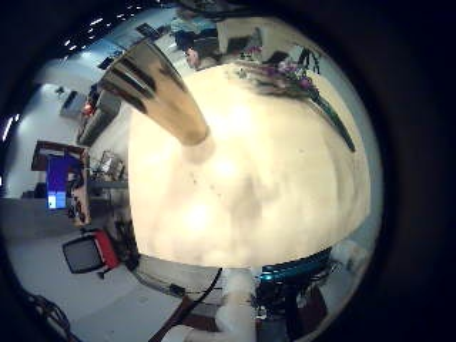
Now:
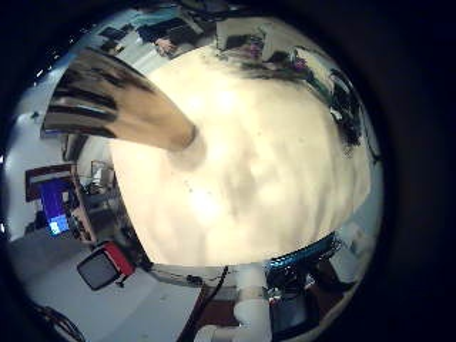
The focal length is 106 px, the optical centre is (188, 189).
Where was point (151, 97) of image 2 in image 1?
[181, 92]
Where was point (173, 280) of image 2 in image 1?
[155, 285]
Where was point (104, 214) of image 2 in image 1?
[103, 204]
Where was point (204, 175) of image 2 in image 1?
[210, 172]
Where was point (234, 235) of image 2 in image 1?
[228, 236]
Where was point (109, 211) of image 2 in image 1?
[108, 202]
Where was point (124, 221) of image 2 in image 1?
[121, 215]
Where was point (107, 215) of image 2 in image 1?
[105, 206]
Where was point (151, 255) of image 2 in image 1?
[143, 245]
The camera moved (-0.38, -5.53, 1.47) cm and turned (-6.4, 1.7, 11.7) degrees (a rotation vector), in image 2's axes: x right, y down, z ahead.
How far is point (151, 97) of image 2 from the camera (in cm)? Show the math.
Match in image 1: (181, 92)
Lens distortion: too large to triangulate
Estimated depth ≈ 10.4 cm
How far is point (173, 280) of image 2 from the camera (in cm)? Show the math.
Match in image 1: (155, 285)
Lens distortion: too large to triangulate
Estimated depth ≈ 143.5 cm
